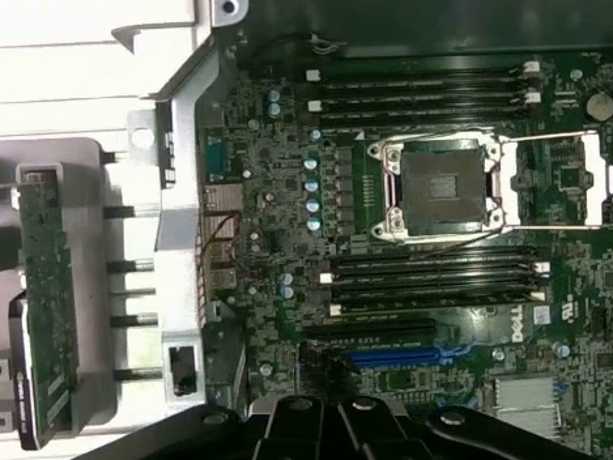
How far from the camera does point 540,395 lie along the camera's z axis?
14.45 inches

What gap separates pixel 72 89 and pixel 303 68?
168mm

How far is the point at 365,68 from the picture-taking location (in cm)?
34.7

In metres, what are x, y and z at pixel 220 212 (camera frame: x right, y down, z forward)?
(-0.054, -0.011, 0.324)

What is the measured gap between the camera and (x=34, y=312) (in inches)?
11.56

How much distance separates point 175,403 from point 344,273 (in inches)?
6.73

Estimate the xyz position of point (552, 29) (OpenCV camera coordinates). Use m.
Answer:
(0.148, -0.121, 0.304)

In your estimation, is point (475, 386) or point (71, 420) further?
point (475, 386)

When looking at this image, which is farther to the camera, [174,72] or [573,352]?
[573,352]

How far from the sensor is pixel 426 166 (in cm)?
35.5

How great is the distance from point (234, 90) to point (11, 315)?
0.195m

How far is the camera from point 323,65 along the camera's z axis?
34.2cm

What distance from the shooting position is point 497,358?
1.205 feet

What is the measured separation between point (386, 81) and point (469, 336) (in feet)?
0.615

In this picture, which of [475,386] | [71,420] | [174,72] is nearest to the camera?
[174,72]

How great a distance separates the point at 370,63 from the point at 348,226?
0.112m

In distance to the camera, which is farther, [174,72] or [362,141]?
[362,141]

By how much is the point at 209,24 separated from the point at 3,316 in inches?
11.12

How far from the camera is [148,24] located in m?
0.198

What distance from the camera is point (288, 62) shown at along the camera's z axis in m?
0.341

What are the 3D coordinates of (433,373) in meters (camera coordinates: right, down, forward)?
(0.089, 0.101, 0.368)

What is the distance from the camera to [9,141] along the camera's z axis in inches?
14.04

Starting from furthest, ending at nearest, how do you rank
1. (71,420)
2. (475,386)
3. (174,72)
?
1. (475,386)
2. (71,420)
3. (174,72)
